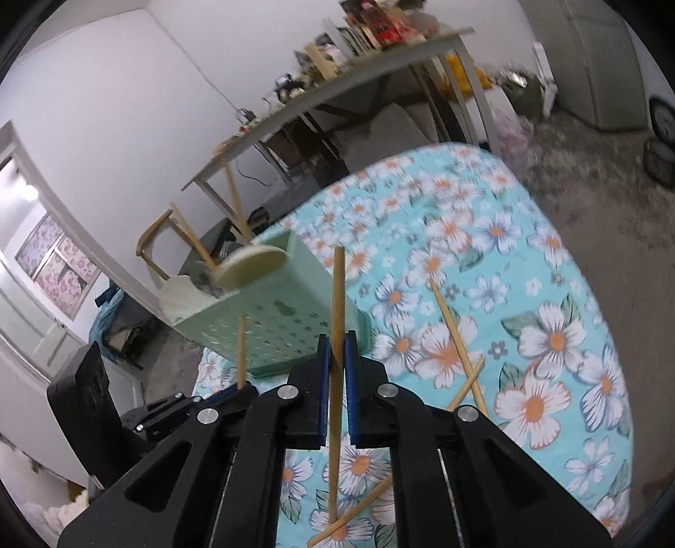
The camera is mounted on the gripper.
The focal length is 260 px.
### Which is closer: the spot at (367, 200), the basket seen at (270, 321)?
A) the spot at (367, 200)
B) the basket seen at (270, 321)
B

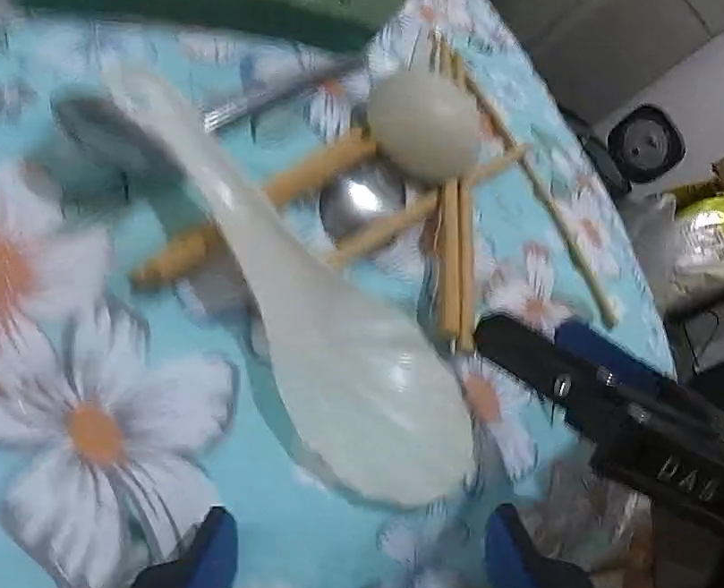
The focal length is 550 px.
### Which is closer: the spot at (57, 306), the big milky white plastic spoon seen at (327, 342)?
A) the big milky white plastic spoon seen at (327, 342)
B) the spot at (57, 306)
B

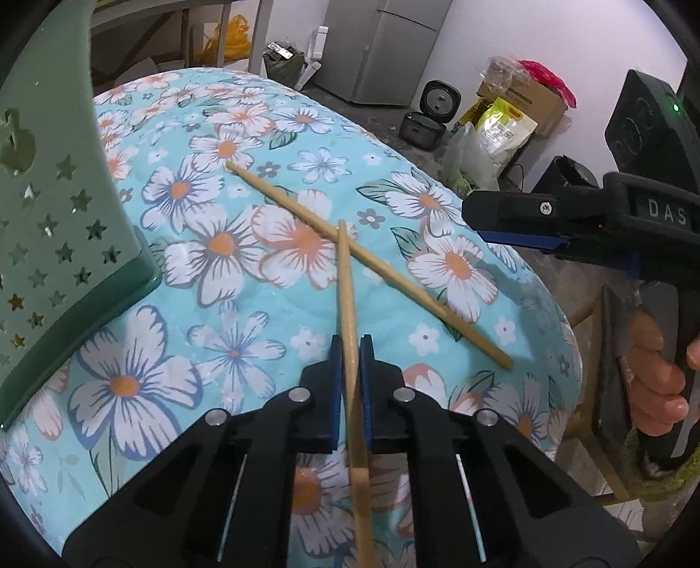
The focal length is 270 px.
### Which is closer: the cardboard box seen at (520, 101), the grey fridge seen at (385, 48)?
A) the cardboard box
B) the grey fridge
A

